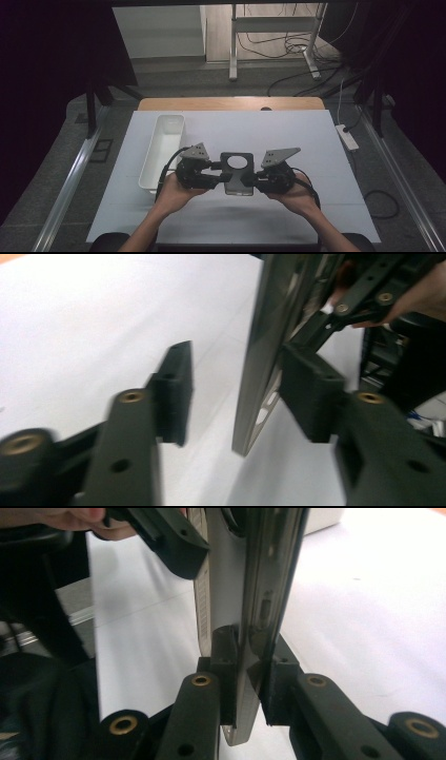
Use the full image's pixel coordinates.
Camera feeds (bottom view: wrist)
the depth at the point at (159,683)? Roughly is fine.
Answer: approximately 23 cm
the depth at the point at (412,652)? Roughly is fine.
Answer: approximately 21 cm
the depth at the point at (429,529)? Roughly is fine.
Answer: approximately 31 cm
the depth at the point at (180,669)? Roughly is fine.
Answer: approximately 24 cm
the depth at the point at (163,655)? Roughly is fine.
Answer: approximately 25 cm
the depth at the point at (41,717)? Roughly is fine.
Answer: approximately 28 cm
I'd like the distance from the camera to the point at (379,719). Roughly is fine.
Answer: approximately 19 cm
